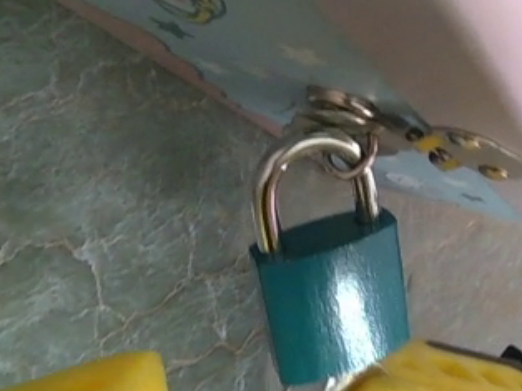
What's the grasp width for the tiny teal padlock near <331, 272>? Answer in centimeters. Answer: roughly 2.5 centimeters
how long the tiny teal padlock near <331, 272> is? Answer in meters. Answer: roughly 0.040 meters
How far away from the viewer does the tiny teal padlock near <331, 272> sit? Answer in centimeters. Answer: roughly 10.6 centimeters
